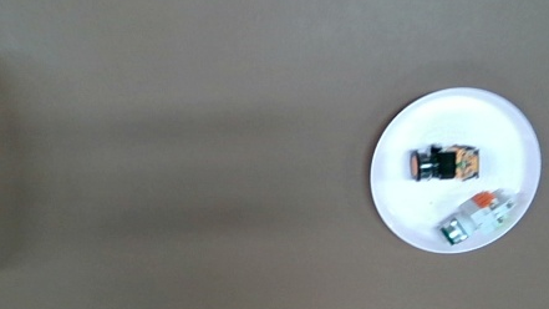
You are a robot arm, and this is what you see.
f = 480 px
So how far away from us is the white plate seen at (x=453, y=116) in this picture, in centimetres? About 52 centimetres from the camera.
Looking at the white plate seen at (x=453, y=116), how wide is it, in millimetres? Around 188 millimetres across.
